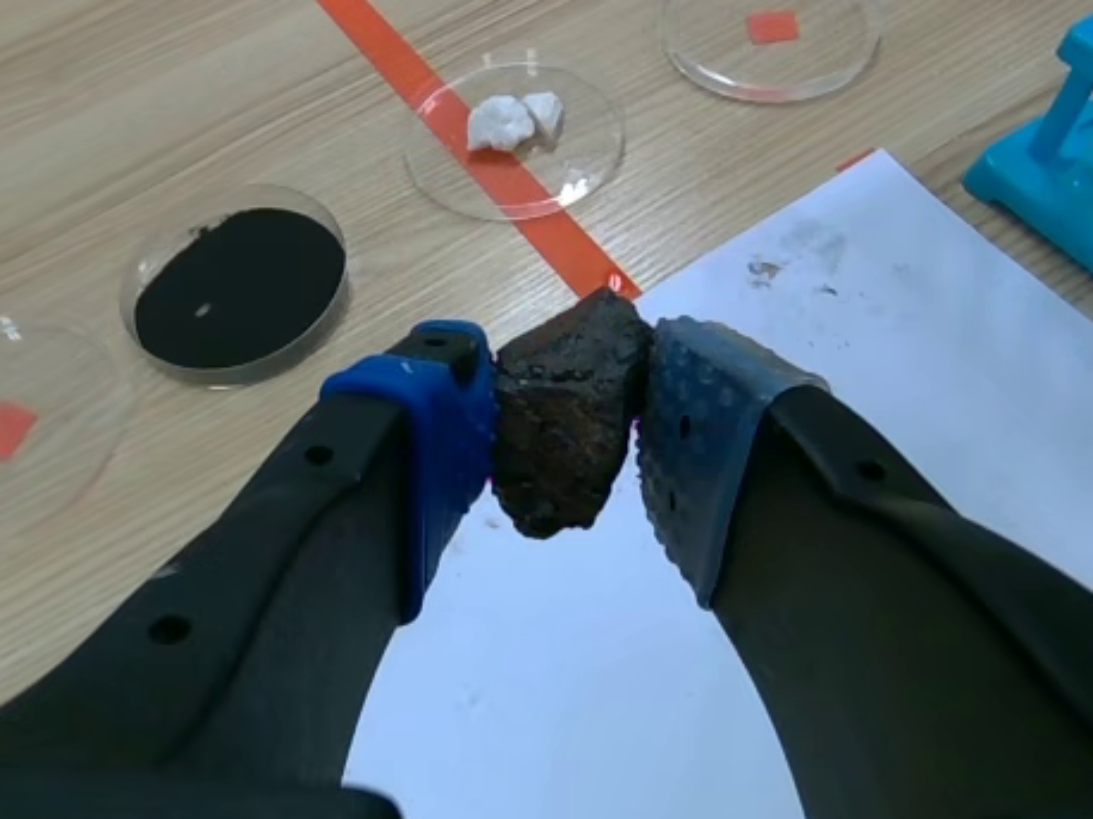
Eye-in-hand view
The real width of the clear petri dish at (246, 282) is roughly 0.087 m.
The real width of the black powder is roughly 0.079 m.
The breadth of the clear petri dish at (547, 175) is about 0.091 m.
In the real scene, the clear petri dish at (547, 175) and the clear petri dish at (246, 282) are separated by 0.127 m, point to point.
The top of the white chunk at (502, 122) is 0.016 m above the table.
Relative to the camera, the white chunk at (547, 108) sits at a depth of 0.383 m.
